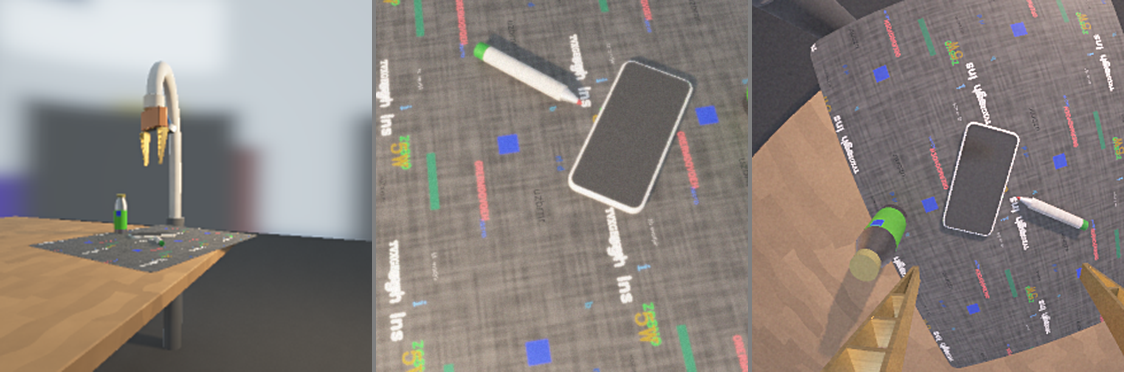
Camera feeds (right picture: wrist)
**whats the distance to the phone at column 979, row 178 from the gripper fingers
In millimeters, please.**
234

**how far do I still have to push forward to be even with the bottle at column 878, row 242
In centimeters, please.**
13

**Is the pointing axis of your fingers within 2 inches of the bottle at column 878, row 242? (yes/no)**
no

